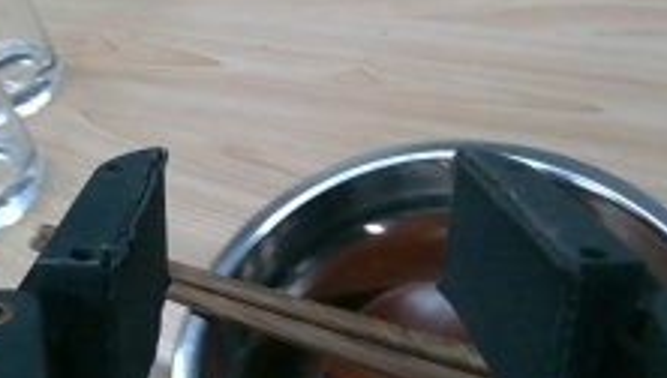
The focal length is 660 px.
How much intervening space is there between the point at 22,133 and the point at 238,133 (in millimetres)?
98

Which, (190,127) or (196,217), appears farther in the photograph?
(190,127)

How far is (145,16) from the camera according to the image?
37.2 centimetres

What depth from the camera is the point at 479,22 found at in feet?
1.031

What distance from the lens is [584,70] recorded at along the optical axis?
0.282 meters

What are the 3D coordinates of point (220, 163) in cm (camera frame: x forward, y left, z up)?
(28.2, 5.0, 1.1)

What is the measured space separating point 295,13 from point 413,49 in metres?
0.074

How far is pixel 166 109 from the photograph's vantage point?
313mm

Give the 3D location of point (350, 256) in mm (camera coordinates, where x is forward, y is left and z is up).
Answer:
(205, -4, -21)

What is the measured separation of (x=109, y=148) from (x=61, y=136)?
0.033 m

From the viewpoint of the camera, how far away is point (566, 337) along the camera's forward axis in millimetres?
75

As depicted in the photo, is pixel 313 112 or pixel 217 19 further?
pixel 217 19

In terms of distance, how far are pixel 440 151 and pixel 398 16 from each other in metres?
0.151

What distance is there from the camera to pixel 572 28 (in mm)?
300

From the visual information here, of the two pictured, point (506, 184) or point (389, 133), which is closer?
point (506, 184)

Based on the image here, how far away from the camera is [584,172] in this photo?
0.605 feet

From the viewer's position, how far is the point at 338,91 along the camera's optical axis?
0.300 m

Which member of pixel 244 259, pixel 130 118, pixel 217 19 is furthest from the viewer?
pixel 217 19

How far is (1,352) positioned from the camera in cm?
5.8

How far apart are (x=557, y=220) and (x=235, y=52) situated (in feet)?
0.897

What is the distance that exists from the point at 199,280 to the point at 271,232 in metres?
0.028

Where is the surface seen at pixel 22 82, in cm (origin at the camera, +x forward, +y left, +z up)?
(33.1, 16.7, 5.7)

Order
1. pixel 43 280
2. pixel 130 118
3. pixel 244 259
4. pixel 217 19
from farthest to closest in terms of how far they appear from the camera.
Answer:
pixel 217 19
pixel 130 118
pixel 244 259
pixel 43 280
